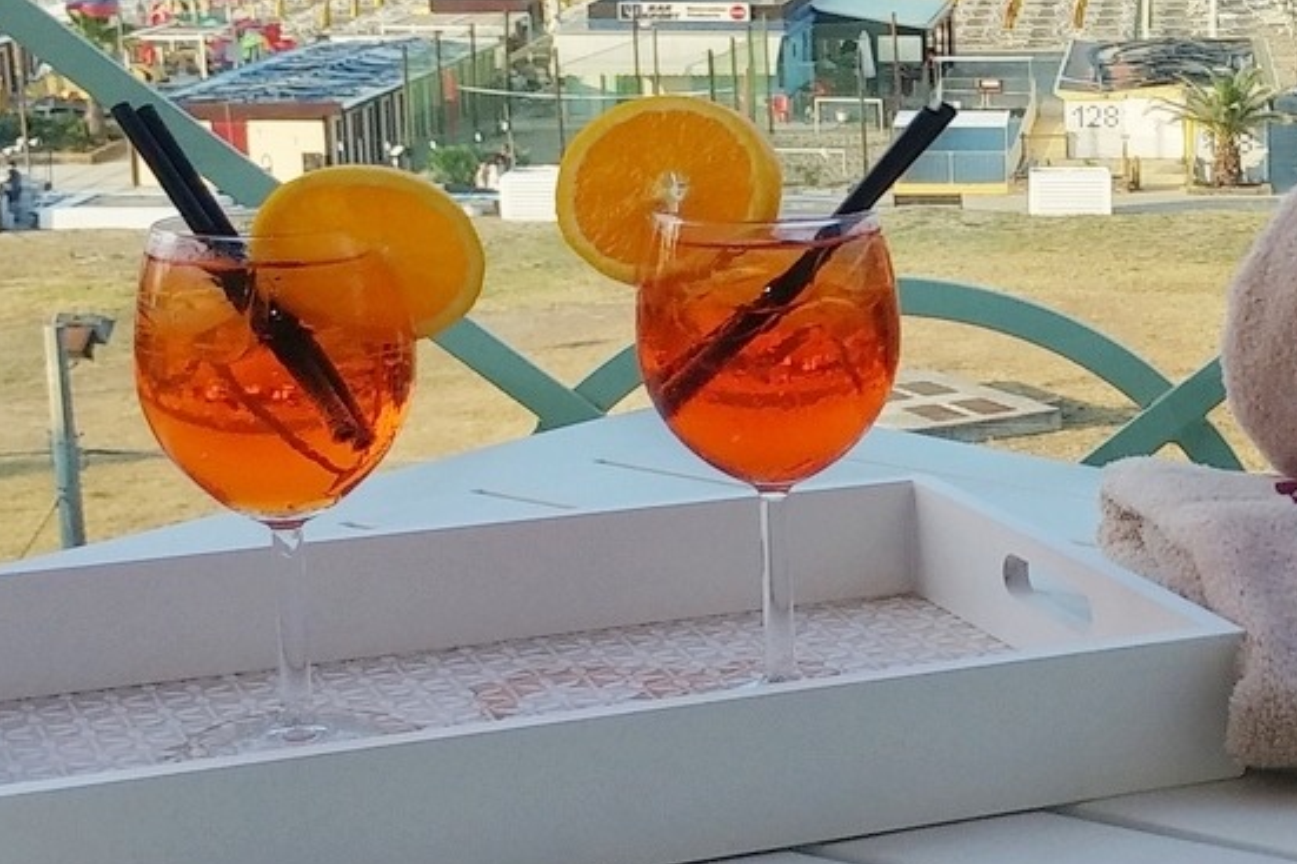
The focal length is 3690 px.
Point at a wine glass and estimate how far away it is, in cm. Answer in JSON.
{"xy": [271, 413], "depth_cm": 123.1}
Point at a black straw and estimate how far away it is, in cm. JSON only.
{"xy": [243, 281], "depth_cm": 122.3}
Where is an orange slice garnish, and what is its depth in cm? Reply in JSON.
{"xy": [387, 234], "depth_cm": 128.7}
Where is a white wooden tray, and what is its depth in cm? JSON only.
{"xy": [488, 698], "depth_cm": 130.8}
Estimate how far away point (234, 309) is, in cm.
122.3
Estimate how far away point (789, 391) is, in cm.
126.6
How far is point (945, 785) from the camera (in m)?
1.204
